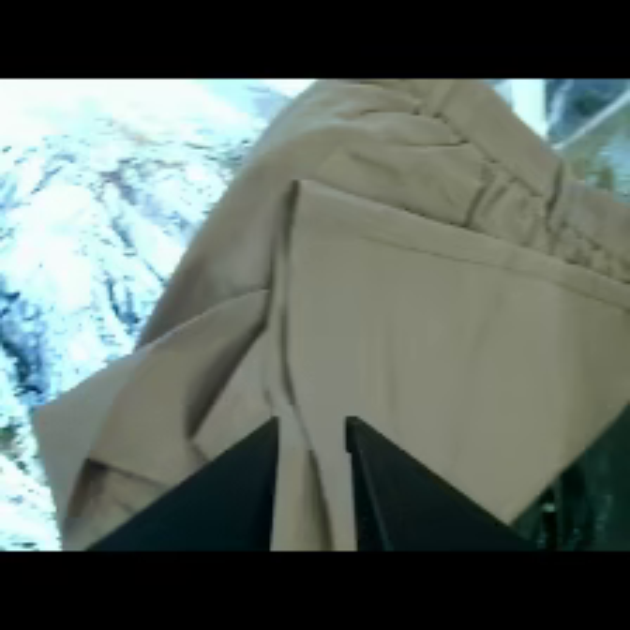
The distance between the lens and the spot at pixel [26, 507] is 35 centimetres.
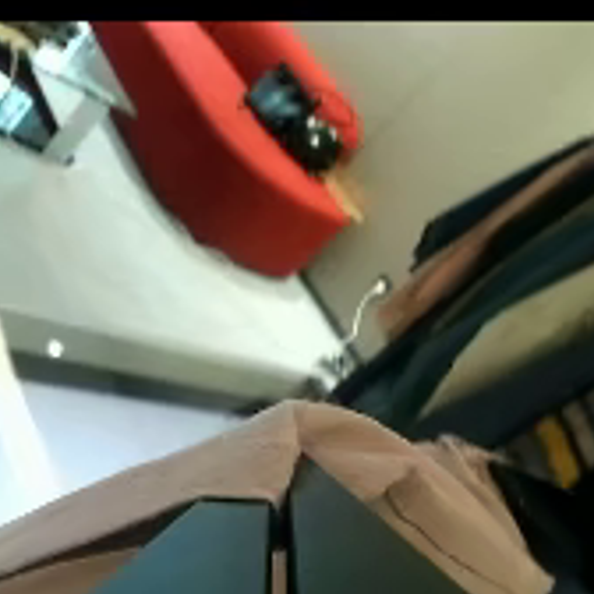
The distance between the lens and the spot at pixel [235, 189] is 162 centimetres.
